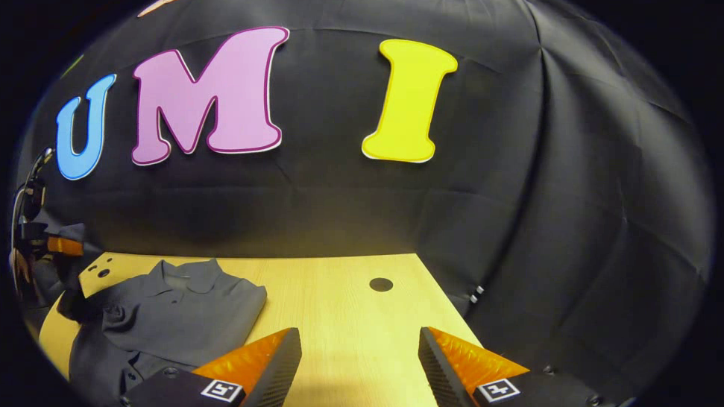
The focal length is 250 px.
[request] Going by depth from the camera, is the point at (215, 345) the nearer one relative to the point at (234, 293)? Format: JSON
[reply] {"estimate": true}
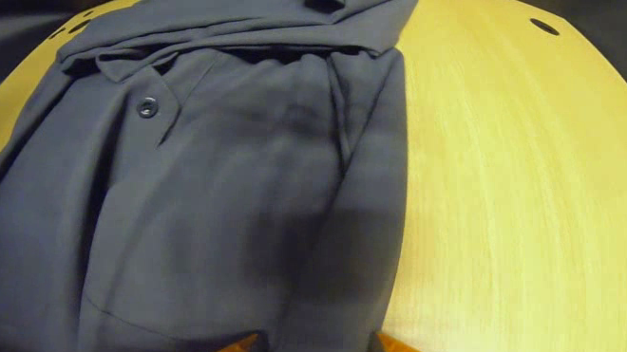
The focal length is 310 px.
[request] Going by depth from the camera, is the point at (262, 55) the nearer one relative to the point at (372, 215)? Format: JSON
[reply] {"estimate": false}
